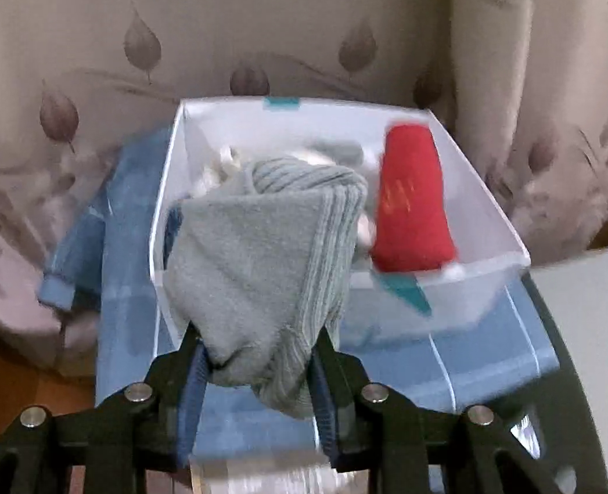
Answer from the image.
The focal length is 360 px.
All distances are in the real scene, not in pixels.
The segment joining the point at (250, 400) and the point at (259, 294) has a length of 193 millimetres.
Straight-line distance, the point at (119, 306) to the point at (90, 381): 537 millimetres.
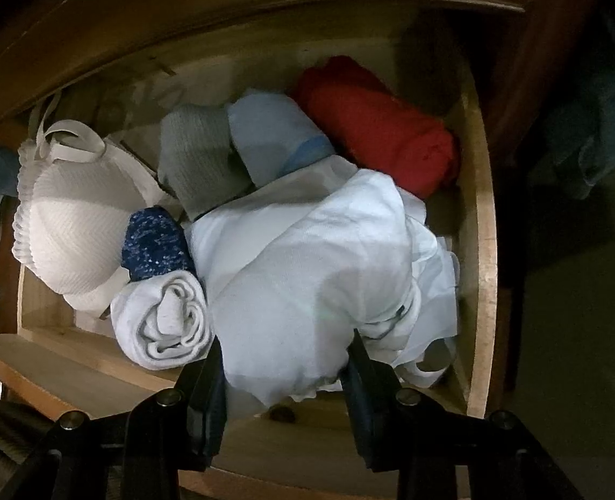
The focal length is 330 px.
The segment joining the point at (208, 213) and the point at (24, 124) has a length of 227 millimetres.
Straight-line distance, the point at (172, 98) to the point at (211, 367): 298 millimetres.
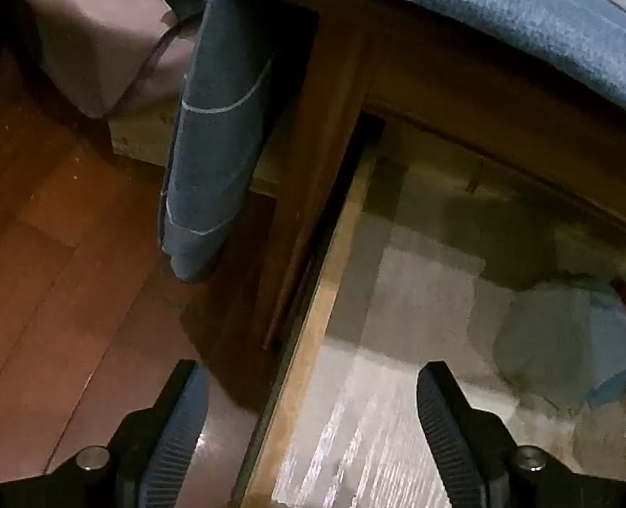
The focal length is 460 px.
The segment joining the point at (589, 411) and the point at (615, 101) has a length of 285 millimetres.
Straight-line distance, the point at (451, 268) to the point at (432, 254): 18 millimetres.
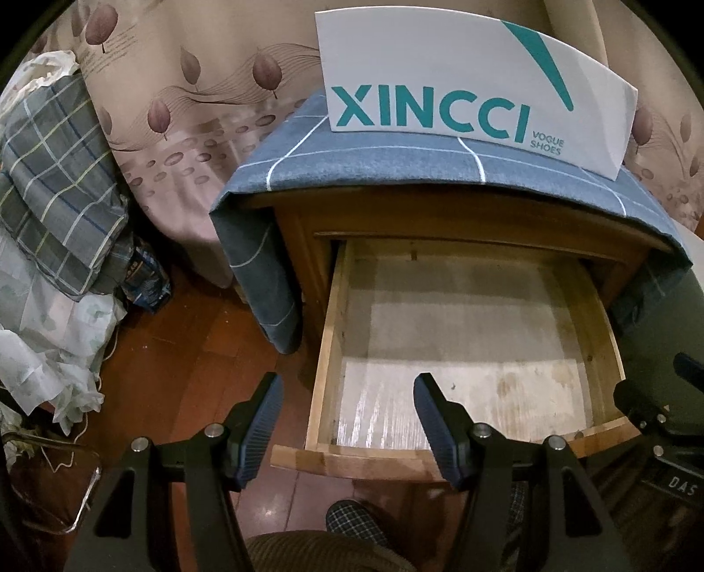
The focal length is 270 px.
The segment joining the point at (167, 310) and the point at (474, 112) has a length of 914 millimetres.
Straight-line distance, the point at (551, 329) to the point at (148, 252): 987 millimetres.
